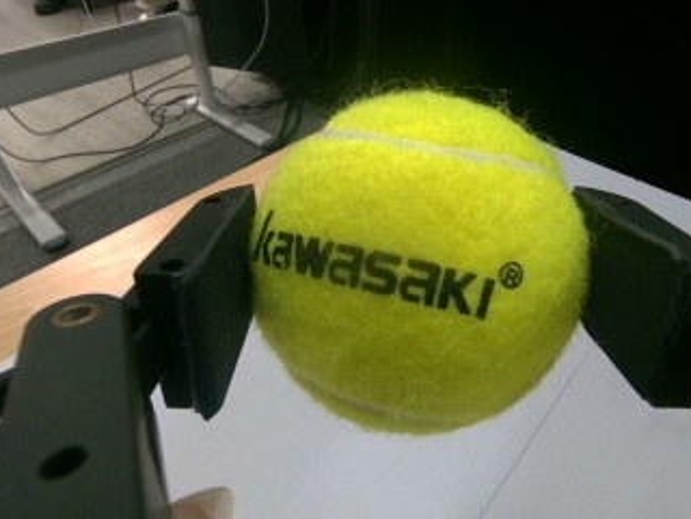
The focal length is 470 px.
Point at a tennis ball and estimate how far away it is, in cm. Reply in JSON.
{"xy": [422, 243], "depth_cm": 8.3}
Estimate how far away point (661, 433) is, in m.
0.299
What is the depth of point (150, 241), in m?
0.442
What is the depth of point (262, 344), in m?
0.334
